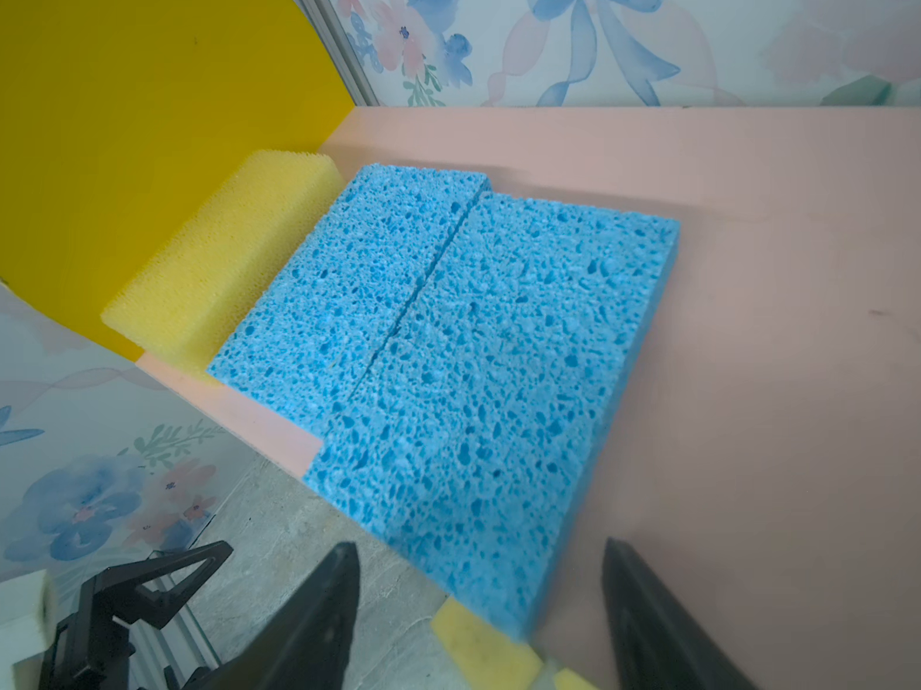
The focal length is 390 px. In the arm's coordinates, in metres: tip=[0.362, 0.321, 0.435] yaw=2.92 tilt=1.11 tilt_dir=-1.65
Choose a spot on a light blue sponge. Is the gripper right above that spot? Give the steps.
Light blue sponge: pixel (465, 437)
Where the gripper would land: (476, 564)
Gap right in the picture ≈ -0.003 m
Gap up in the picture ≈ 0.029 m
Picture right, in the arm's axes = (cos(yaw), sin(yaw)) = (cos(2.92), sin(2.92)) = (-0.976, 0.220)
Picture up, in the arm's axes = (-sin(yaw), cos(yaw)) = (-0.220, -0.976)
Move = gap right × picture right + gap up × picture up = -0.003 × (-0.976, 0.220) + 0.029 × (-0.220, -0.976) = (-0.003, -0.029) m
Goal = tip + move = (0.362, 0.321) + (-0.003, -0.029) = (0.359, 0.292) m
Length of the move = √((-0.003)² + (-0.029)²) = 0.029 m
Lined up (within 0.02 m)? 0.029 ≥ 0.02, so no
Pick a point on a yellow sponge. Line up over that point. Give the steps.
Yellow sponge: pixel (180, 306)
Where the gripper would land: (476, 564)
Gap right in the picture ≈ -0.127 m
Gap up in the picture ≈ 0.094 m
Picture right, in the arm's axes = (cos(yaw), sin(yaw)) = (cos(2.92), sin(2.92)) = (-0.976, 0.220)
Picture up, in the arm's axes = (-sin(yaw), cos(yaw)) = (-0.220, -0.976)
Move = gap right × picture right + gap up × picture up = -0.127 × (-0.976, 0.220) + 0.094 × (-0.220, -0.976) = (0.103, -0.120) m
Goal = tip + move = (0.362, 0.321) + (0.103, -0.120) = (0.465, 0.201) m
Length of the move = √(0.103² + (-0.120)²) = 0.158 m
Lined up before the move (within 0.02 m)? 0.158 ≥ 0.02, so no
